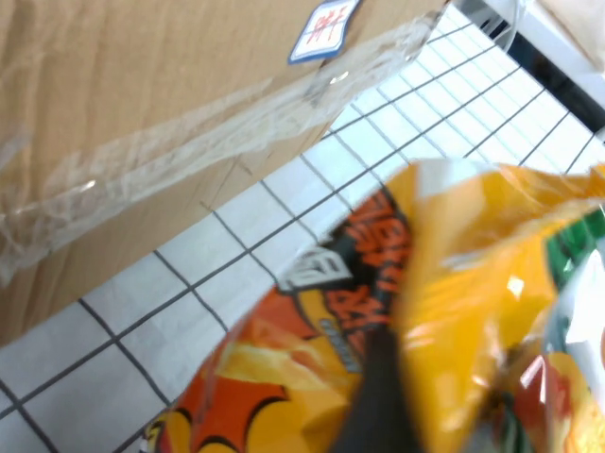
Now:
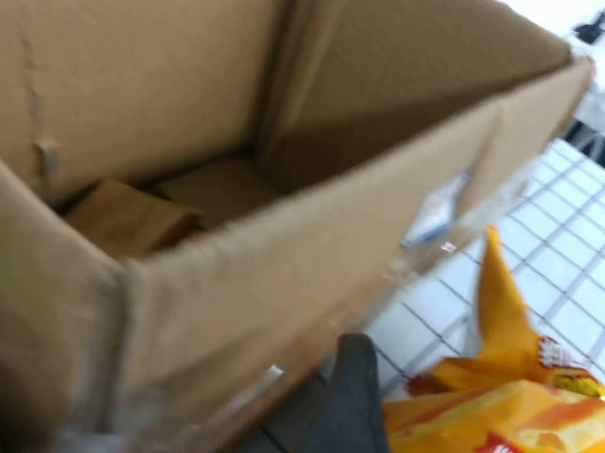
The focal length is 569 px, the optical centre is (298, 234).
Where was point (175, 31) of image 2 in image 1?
out of view
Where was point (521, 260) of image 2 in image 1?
[419, 131]
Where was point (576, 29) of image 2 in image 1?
out of view
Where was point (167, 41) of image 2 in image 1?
out of view
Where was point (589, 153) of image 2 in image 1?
[500, 45]
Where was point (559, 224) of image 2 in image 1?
[459, 102]
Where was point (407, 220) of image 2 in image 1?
[296, 29]
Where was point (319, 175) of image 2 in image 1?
hidden
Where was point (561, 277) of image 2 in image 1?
[454, 149]
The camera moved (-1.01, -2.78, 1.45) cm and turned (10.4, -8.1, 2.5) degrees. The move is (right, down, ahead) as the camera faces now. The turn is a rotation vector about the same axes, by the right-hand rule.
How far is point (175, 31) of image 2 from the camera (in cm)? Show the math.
Same point in image 1: out of view, so can't triangulate
Depth ~ 30.2 cm
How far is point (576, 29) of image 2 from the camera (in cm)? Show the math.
Same point in image 1: out of view, so can't triangulate
Depth ~ 106.4 cm
